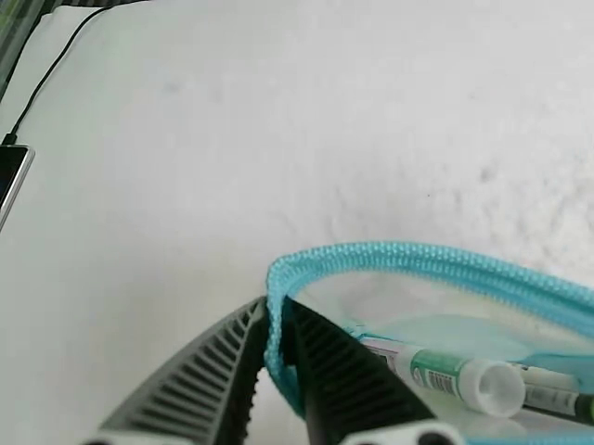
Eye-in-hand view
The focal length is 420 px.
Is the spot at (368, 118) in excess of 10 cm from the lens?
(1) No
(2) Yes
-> (2) Yes
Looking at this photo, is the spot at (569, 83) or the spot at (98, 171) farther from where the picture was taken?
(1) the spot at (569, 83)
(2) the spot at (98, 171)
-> (2) the spot at (98, 171)
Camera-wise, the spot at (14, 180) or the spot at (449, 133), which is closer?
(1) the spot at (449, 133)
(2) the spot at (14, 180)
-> (1) the spot at (449, 133)
